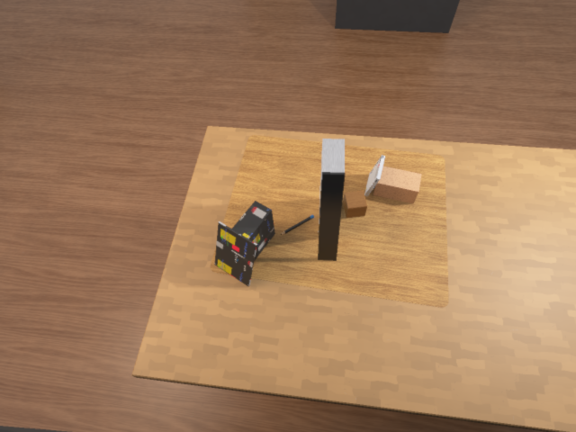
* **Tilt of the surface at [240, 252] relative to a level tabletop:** 67 degrees
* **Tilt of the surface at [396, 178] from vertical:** 90 degrees
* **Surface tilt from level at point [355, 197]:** 0 degrees
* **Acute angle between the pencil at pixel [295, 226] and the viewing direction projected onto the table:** 62 degrees
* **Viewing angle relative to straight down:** 31 degrees
